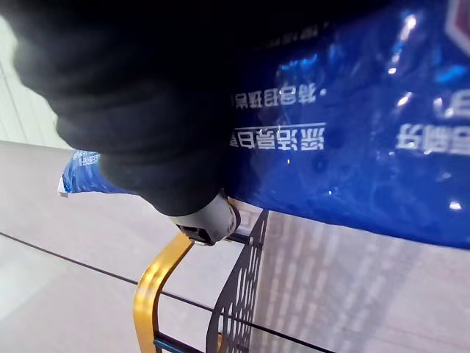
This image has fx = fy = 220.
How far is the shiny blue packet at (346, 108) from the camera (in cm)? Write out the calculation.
Physical size: about 5.0 cm
Edges: (346, 20), (346, 226)
Apparent size = 226 - 20 = 206 px
Distance = focal length * physical size / apparent size = 220 * 5.0 / 206 = 5.3 cm
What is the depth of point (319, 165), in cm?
6.3
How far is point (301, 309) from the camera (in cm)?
26.2
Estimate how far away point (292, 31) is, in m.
0.044
